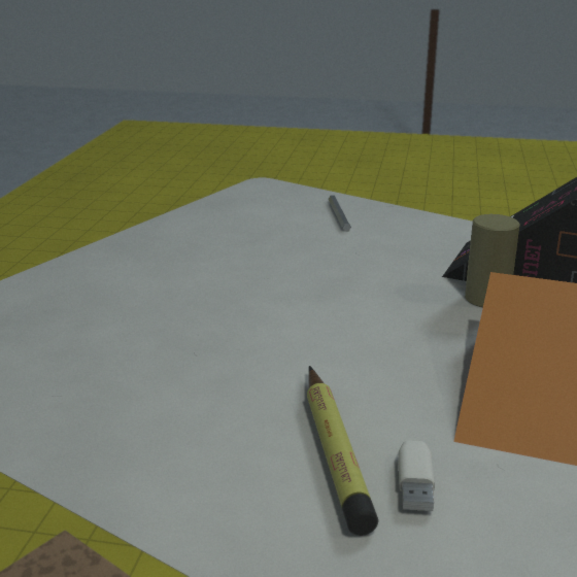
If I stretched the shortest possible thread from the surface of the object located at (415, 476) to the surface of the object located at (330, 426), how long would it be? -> 1.2 cm
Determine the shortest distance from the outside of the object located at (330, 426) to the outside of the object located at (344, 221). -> 20.8 cm
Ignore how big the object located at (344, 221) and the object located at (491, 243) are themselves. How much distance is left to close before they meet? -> 12.5 cm
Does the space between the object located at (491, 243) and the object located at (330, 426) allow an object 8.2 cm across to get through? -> yep
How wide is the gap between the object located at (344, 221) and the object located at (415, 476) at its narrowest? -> 27.3 cm
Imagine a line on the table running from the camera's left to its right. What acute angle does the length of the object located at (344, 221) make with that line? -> 83°
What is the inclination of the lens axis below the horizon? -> 25°
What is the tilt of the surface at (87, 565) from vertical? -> 90°
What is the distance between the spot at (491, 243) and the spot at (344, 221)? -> 15.8 cm
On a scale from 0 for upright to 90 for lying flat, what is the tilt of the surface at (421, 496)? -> 89°
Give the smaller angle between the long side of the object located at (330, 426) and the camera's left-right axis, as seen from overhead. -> 82°
